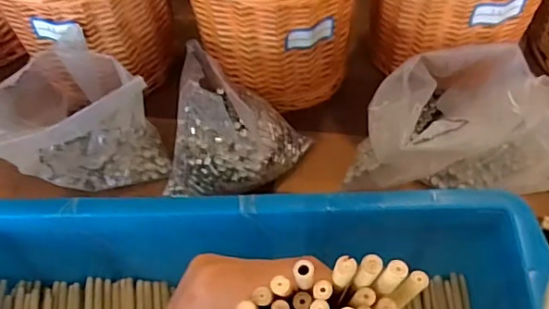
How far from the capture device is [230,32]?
0.48m

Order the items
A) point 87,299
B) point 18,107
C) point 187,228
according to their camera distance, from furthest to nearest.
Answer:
point 18,107
point 87,299
point 187,228

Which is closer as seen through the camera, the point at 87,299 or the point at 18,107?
the point at 87,299

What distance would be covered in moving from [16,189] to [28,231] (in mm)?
214

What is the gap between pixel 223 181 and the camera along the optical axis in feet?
1.52

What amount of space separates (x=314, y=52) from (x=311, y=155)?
100mm

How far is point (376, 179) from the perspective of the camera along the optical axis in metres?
0.48

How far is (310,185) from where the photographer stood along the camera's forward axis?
0.51 meters

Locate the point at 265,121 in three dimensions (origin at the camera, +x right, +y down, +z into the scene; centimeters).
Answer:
(-0.9, -2.8, 47.7)

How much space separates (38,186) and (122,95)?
174 millimetres

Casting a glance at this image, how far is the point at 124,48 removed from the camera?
523mm

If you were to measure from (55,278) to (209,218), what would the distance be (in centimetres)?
16.1

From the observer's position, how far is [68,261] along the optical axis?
383 millimetres

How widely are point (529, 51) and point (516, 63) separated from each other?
0.15 meters

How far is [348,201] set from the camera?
0.33 meters

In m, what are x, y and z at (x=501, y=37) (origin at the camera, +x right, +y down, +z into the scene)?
(0.207, -0.105, 0.500)

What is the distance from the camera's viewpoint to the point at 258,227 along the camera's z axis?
0.33 m

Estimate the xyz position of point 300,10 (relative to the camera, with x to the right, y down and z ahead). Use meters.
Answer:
(0.020, -0.113, 0.439)

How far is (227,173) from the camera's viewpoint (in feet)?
1.50

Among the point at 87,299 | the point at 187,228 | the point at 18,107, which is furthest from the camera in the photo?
the point at 18,107

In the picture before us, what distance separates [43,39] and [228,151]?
0.21 meters
